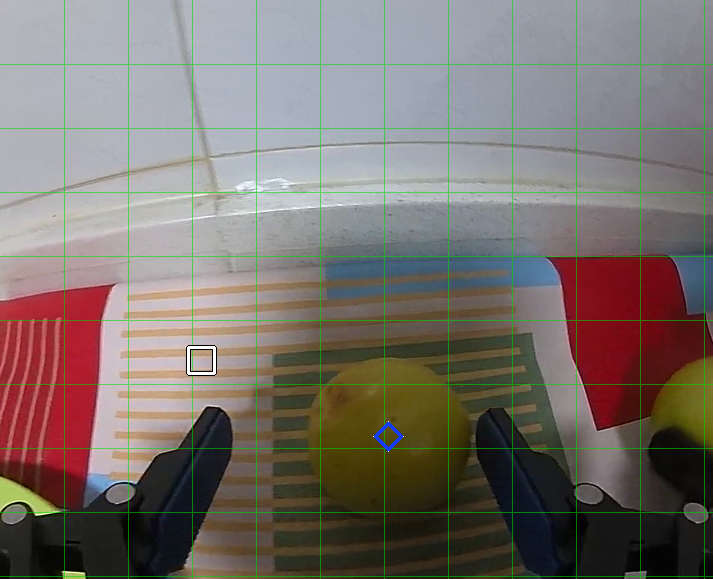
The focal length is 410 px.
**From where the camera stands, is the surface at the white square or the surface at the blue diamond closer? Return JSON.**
{"value": "surface at the blue diamond"}

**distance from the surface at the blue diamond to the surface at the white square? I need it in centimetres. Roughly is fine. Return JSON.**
{"value_cm": 9}

